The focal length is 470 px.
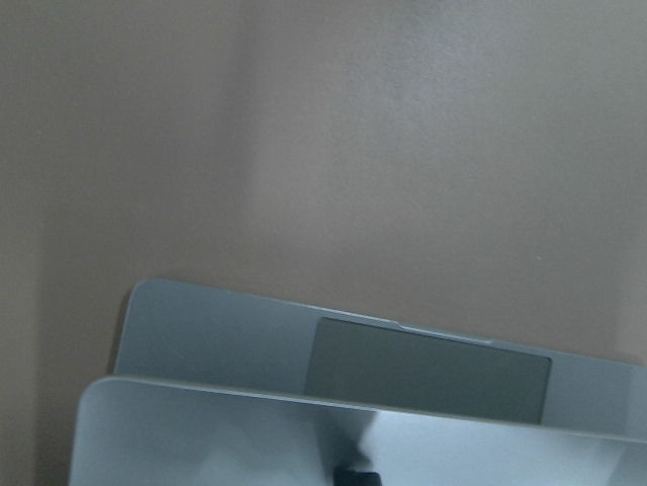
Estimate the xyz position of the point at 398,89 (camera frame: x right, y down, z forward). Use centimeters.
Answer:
(3.8, -8.0, 24.2)

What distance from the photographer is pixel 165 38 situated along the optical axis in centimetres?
21.1

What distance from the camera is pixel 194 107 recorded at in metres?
0.21

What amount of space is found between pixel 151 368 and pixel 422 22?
0.705 ft

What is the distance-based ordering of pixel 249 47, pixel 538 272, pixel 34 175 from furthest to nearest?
1. pixel 538 272
2. pixel 249 47
3. pixel 34 175

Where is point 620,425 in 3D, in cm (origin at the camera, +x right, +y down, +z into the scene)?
(17.5, 10.6, 27.6)

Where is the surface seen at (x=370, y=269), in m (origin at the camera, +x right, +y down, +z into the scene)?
(0.024, 0.012, 0.240)

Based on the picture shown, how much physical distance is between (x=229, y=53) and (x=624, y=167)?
9.33 inches

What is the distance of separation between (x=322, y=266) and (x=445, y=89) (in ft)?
0.38

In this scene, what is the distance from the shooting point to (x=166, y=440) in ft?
0.56

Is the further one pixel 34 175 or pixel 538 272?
pixel 538 272

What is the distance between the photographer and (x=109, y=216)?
20.7 cm

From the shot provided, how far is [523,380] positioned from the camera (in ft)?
0.84

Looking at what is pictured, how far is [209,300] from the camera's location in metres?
0.21

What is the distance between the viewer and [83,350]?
20.6 centimetres

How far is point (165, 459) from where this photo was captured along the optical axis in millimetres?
171

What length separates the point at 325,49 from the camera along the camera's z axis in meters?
0.23

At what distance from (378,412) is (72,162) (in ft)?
0.55

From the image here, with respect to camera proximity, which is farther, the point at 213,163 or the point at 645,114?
the point at 645,114

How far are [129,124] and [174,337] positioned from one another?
9.7cm

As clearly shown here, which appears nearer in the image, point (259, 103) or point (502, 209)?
point (259, 103)

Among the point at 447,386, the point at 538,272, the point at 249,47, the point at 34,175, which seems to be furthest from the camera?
the point at 538,272

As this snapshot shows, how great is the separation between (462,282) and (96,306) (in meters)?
0.18
